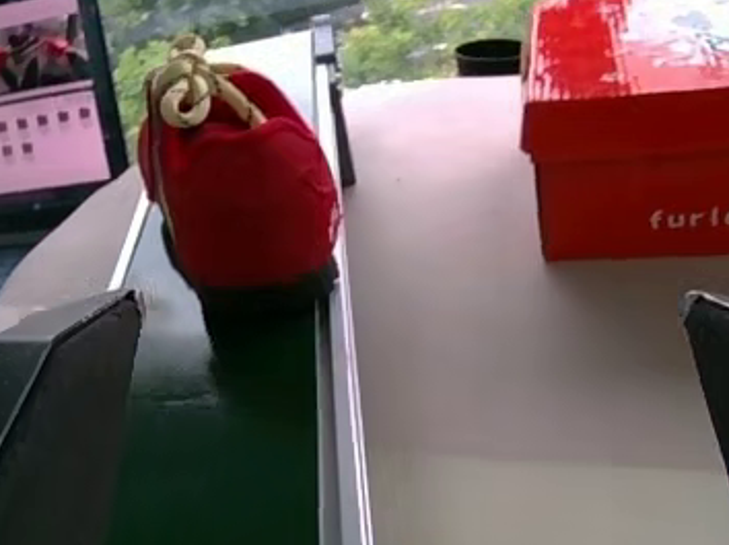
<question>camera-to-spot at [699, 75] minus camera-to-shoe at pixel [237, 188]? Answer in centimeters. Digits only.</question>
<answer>9.4</answer>
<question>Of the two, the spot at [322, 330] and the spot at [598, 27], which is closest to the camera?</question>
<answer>spot at [322, 330]</answer>
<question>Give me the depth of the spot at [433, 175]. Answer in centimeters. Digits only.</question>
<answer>49.8</answer>
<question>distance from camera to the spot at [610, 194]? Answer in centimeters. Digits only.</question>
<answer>37.5</answer>
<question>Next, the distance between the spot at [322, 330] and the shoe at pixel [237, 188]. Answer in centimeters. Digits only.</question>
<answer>5.3</answer>
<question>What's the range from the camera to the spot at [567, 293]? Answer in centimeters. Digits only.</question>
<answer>37.4</answer>
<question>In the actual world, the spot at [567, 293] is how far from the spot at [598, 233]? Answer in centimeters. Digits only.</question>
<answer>3.5</answer>
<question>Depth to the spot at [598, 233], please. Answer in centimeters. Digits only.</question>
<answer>38.7</answer>
